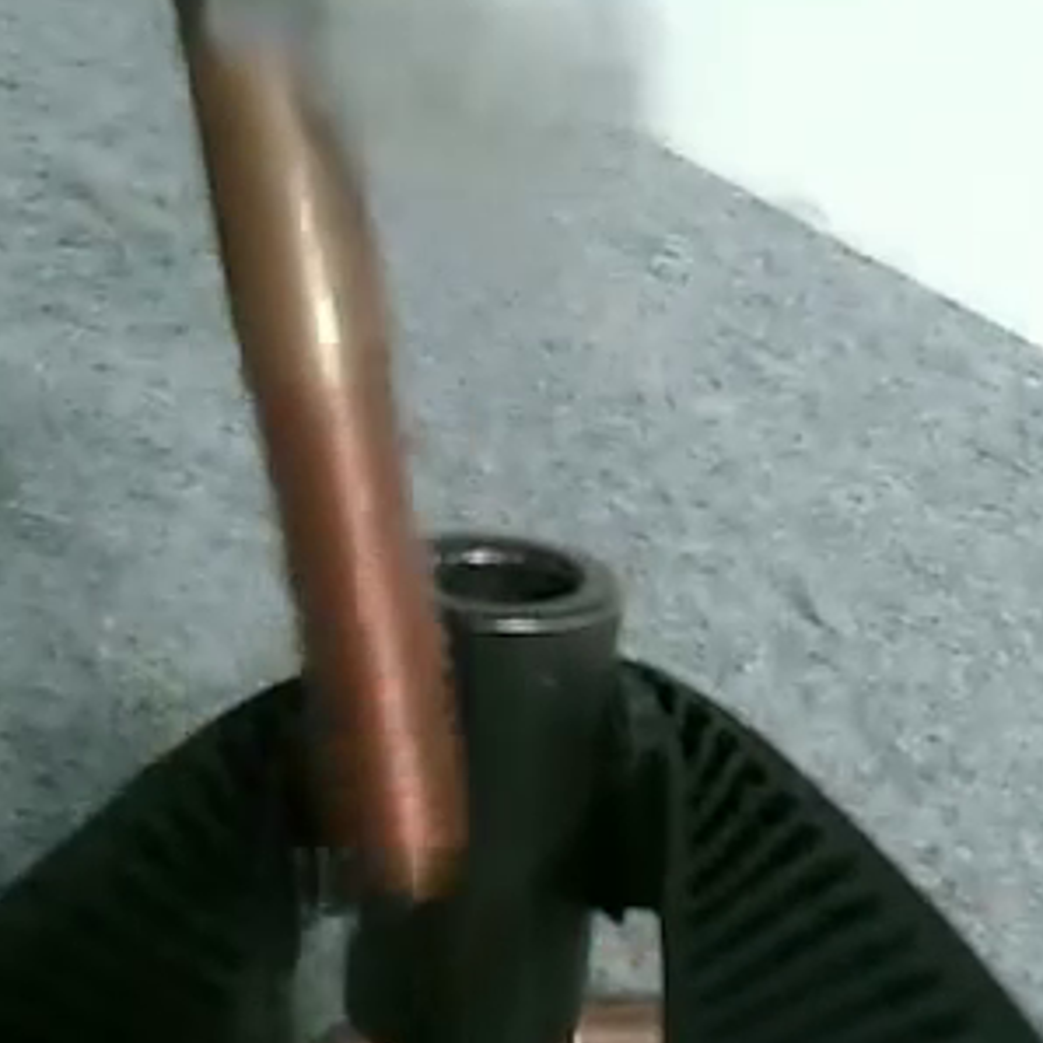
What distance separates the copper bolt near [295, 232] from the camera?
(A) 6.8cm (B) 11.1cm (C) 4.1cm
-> (B) 11.1cm
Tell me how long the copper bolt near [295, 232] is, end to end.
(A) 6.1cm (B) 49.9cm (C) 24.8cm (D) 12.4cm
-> (A) 6.1cm
